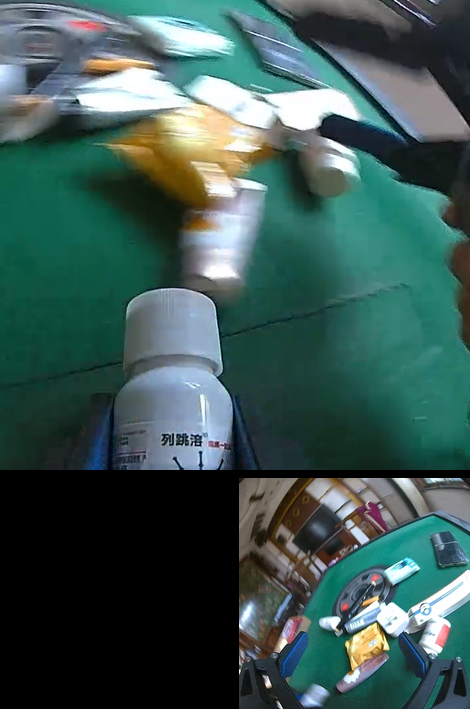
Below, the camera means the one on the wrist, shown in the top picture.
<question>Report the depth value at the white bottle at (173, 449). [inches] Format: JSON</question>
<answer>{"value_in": 3}</answer>
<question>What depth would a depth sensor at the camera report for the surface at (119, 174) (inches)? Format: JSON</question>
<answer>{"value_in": 8}</answer>
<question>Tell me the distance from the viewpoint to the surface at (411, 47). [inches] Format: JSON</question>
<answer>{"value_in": 5}</answer>
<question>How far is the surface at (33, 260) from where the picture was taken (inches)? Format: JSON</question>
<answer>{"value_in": 6}</answer>
